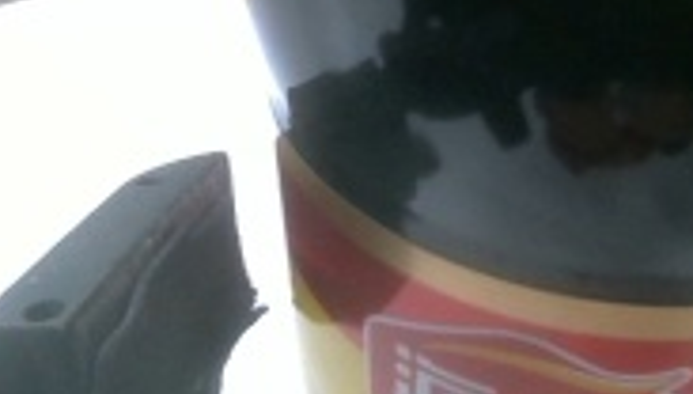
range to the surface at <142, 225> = 84 millimetres
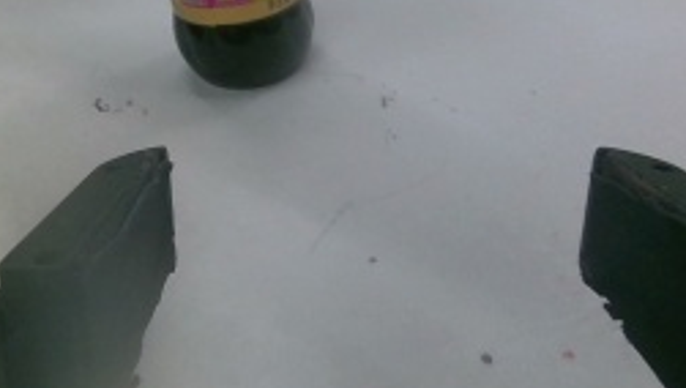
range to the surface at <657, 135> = 232 millimetres
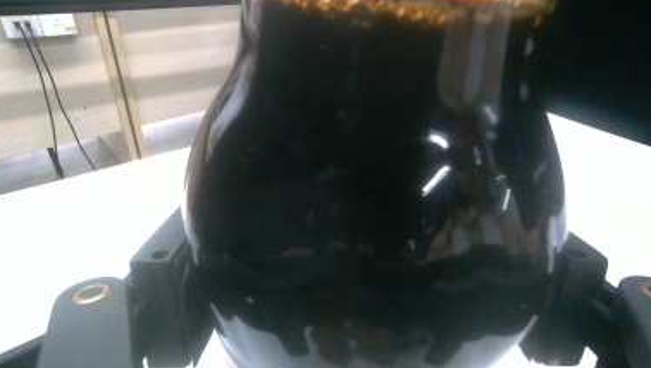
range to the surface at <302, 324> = 63 millimetres
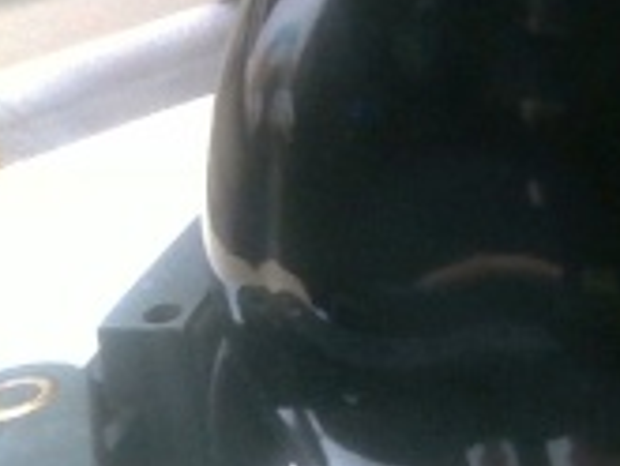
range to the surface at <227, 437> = 87 millimetres
